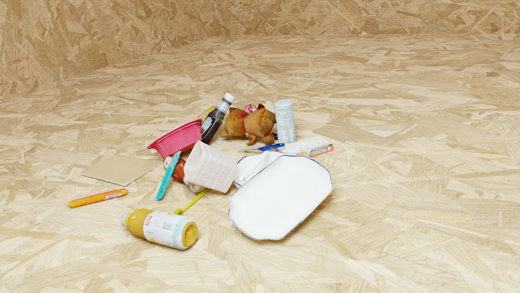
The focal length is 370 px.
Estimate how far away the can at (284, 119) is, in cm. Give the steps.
Edge pixels: (282, 99), (287, 144)
True span: about 14.0 cm
Apparent span = sqrt((287 - 282)^2 + (144 - 99)^2) = 45 px
Distance = focal length * true span / apparent span = 370 * 14.0 / 45 = 115.1 cm
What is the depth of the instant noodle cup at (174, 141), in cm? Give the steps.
Edge pixels: (147, 148), (202, 120)
True span: about 19.5 cm
Apparent span = sqrt((202 - 147)^2 + (148 - 120)^2) = 62 px
Distance = focal length * true span / apparent span = 370 * 19.5 / 62 = 116.4 cm
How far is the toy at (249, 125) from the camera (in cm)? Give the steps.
Edge pixels: (224, 122), (275, 122)
True span: about 17.0 cm
Apparent span = 275 - 224 = 51 px
Distance = focal length * true span / apparent span = 370 * 17.0 / 51 = 123.3 cm
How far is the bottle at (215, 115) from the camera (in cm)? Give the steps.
Edge pixels: (230, 94), (201, 140)
True span: about 18.3 cm
Apparent span = sqrt((230 - 201)^2 + (140 - 94)^2) = 54 px
Distance = focal length * true span / apparent span = 370 * 18.3 / 54 = 125.4 cm
